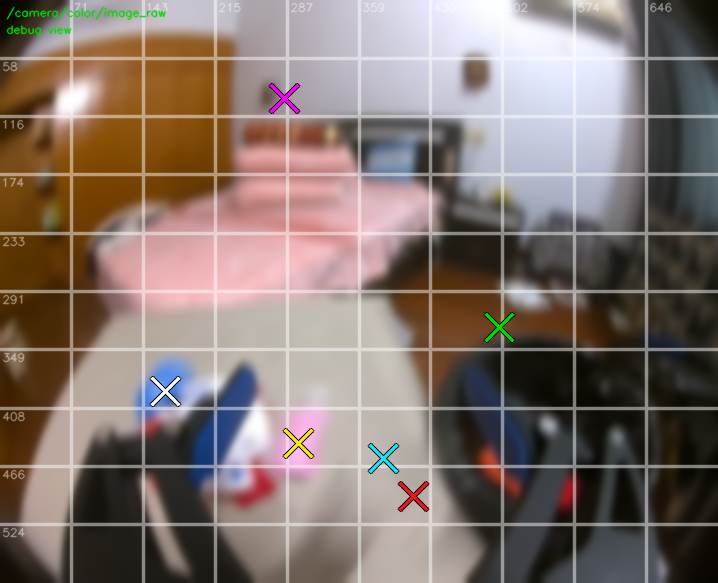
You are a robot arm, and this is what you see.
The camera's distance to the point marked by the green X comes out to 124.8 cm.
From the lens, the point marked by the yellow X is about 23.8 cm away.
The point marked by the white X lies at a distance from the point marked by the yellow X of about 17.1 cm.
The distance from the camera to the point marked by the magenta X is 238.0 cm.
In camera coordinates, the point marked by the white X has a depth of 25.1 cm.
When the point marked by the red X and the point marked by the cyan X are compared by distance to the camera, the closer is the point marked by the red X.
